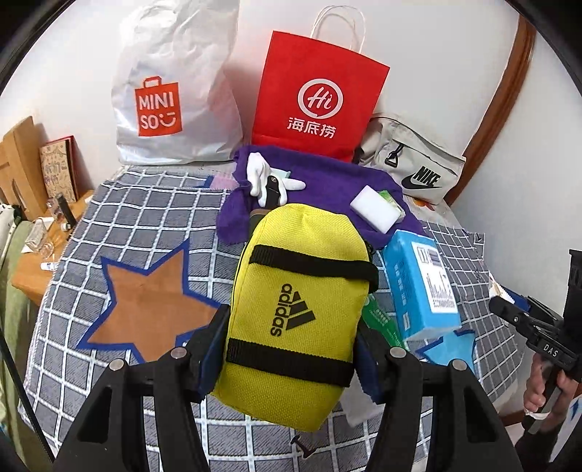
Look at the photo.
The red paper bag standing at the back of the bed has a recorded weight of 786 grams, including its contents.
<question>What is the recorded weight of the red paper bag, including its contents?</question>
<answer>The recorded weight of the red paper bag, including its contents, is 786 grams.</answer>
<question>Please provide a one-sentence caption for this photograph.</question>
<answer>A gripper holds a yellow Adidas item above a bed with a checked cover and several bags.</answer>
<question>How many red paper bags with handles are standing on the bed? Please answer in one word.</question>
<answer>One</answer>
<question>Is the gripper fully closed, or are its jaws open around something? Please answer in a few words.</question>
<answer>Open around an object</answer>
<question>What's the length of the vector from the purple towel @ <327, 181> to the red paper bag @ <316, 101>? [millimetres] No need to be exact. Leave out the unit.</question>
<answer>165</answer>
